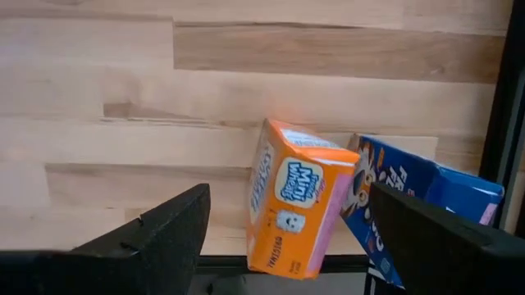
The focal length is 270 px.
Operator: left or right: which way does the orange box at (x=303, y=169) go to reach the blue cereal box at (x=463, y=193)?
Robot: Right.
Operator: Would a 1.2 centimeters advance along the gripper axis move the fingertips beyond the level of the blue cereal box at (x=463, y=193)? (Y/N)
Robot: N.
